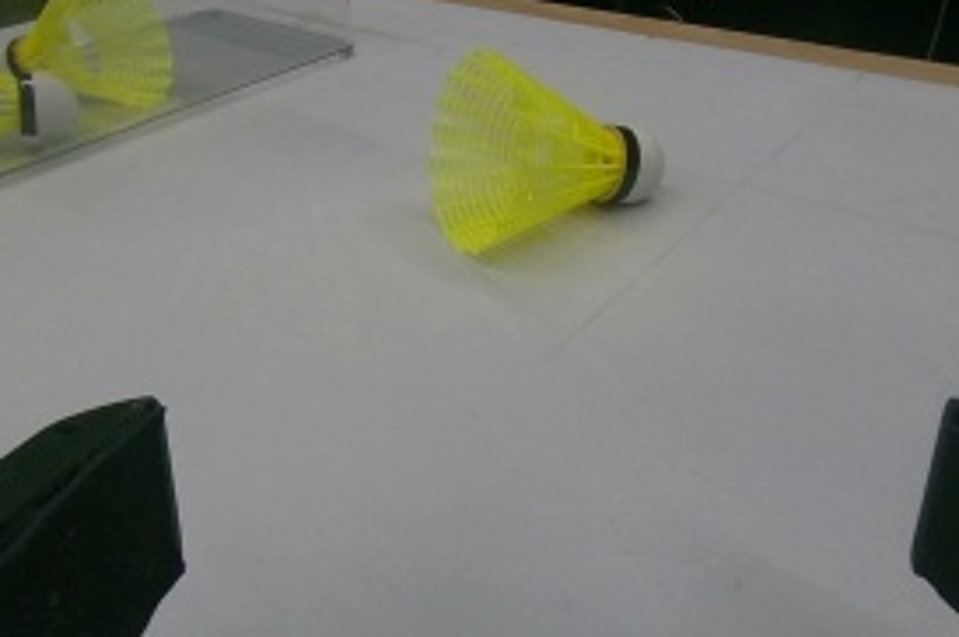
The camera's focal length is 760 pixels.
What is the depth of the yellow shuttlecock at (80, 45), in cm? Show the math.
Actual span ≈ 6.5 cm
Endpoints: (12, 45), (169, 45)
Apparent span = 169 - 12 = 157 px
Depth = focal length · actual span / apparent span = 760 · 6.5 / 157 = 31.5 cm
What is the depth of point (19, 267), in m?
0.266
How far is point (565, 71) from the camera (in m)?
0.395
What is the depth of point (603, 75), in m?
0.387
